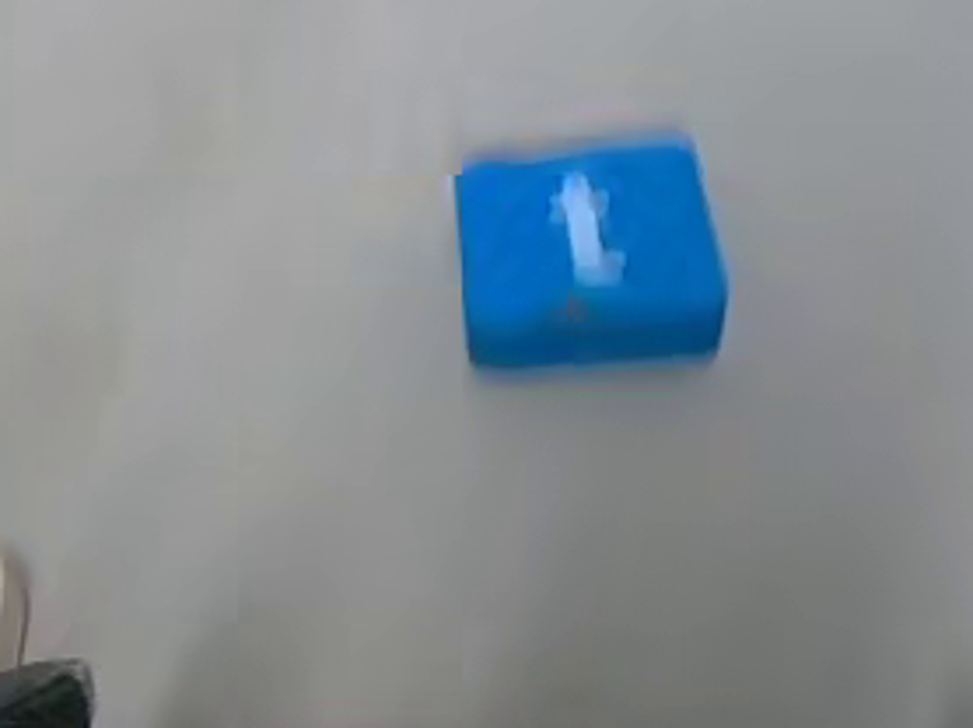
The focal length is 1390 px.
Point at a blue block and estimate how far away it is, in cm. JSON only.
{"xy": [589, 250], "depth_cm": 14.9}
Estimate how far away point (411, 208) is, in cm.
16.9
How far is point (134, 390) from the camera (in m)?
0.160
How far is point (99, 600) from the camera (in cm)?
14.5
